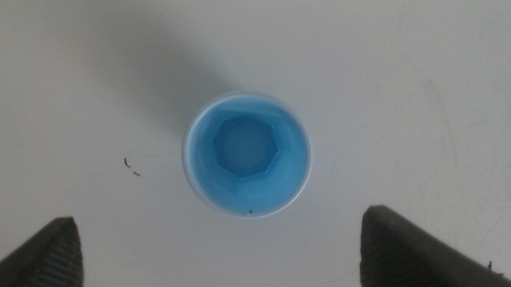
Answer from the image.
**Gripper aimed at the upright empty cup, within 3 centimetres?**
Nope.

**gripper pushed 50 centimetres where it points... still short of the upright empty cup?**
Nope.

